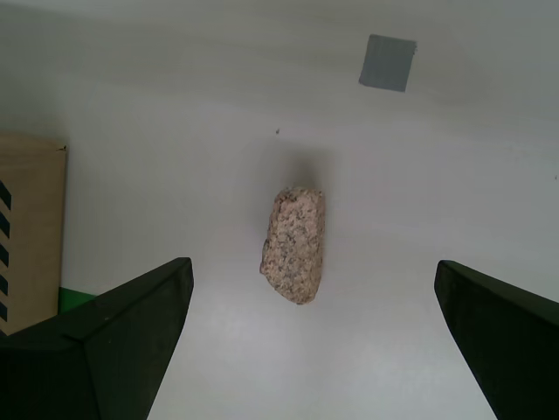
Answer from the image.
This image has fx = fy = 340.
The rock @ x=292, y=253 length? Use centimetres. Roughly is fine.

6 cm

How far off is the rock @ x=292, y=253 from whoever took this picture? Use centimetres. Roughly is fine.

17 cm

